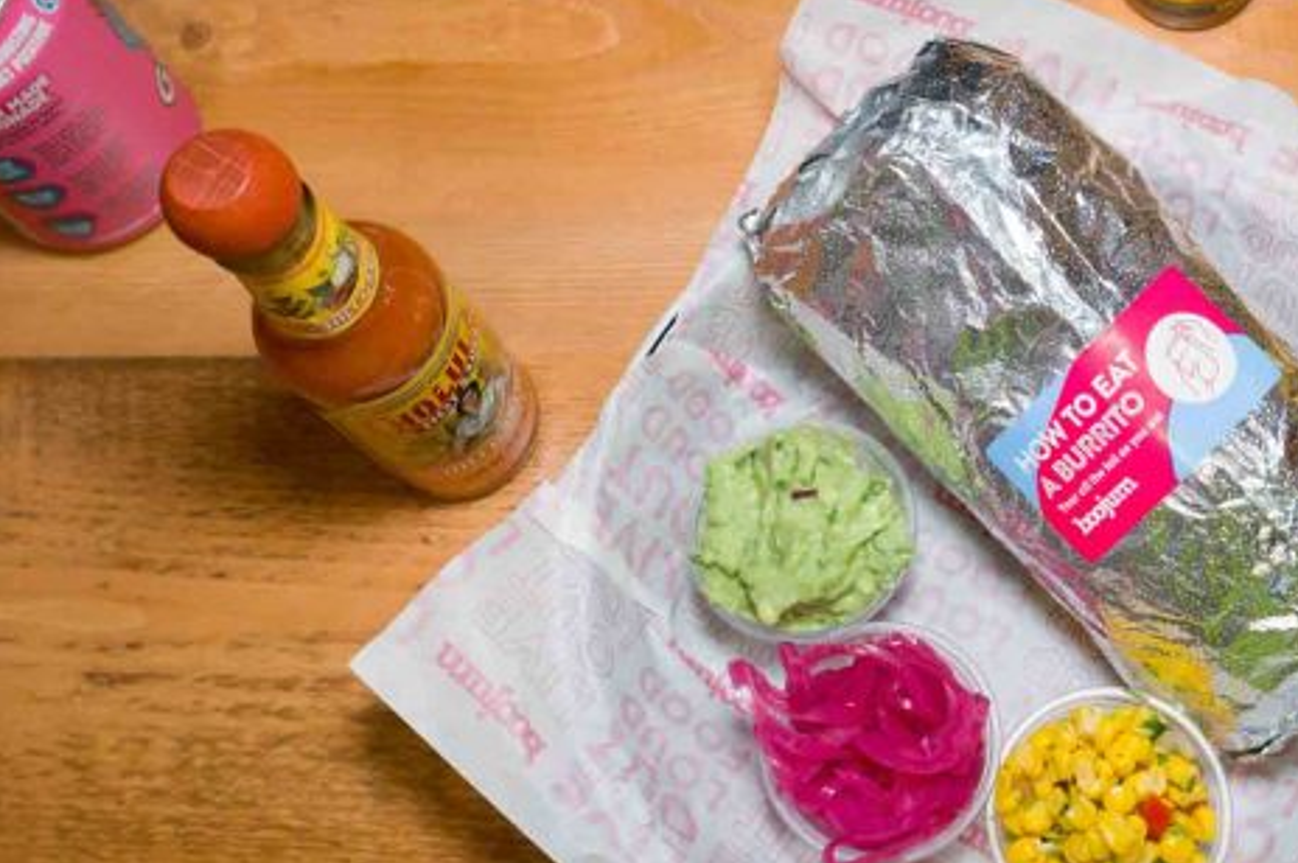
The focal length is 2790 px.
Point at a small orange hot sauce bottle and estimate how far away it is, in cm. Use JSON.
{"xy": [354, 320], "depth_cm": 69.9}
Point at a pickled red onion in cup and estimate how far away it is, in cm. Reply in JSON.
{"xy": [870, 743], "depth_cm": 74.5}
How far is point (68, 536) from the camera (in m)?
0.805
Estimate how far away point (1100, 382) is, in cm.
73.4
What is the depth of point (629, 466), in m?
0.770
